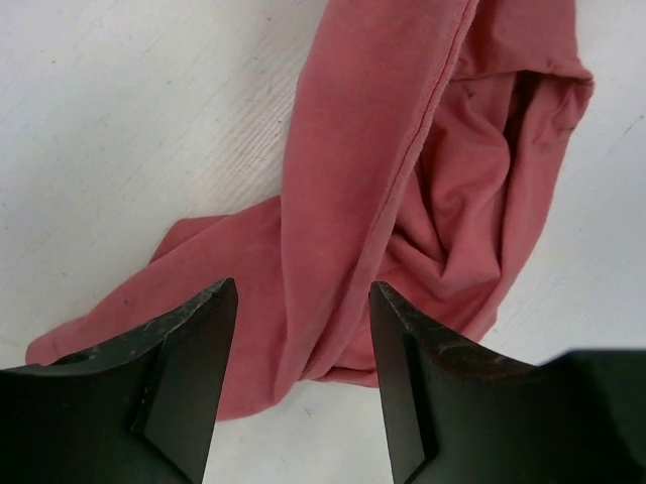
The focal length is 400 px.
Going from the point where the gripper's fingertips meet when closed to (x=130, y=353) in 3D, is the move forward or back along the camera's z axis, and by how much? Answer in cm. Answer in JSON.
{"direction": "back", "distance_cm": 6.9}

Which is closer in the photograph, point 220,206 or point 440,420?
point 440,420

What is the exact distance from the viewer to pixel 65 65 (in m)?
0.23

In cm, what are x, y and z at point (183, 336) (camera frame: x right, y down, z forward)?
(-3.2, 2.2, 9.7)

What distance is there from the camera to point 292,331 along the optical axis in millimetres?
209

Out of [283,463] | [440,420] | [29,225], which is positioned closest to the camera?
[440,420]

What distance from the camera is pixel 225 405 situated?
23.8 cm

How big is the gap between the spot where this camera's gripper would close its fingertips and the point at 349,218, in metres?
0.05

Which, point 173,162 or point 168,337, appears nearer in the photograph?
point 168,337

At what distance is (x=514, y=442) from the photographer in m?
0.05

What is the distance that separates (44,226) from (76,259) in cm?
2.7

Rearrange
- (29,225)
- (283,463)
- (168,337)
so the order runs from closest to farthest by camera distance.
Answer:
(168,337) < (29,225) < (283,463)

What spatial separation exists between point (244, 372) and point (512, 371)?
0.19 m

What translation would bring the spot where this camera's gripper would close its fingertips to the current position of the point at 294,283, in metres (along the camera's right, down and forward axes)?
(-0.005, 0.002, 0.049)

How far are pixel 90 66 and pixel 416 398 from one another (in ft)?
0.84

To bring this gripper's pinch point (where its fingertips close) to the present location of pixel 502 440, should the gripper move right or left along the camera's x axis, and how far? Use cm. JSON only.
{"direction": "right", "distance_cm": 3.0}

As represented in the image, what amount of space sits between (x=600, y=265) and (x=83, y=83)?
0.37 m

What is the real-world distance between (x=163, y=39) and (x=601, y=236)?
329mm

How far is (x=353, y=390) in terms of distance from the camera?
277 mm

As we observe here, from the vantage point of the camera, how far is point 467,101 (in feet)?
0.70

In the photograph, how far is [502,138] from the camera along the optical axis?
213 millimetres

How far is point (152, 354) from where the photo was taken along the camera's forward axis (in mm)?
82

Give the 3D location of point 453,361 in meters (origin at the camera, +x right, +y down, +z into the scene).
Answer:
(0.026, 0.022, 0.074)

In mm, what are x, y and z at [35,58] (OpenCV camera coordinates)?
(-163, -109, 229)

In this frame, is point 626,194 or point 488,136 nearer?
point 488,136

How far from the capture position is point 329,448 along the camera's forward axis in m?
0.28

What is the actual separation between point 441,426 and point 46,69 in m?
0.28
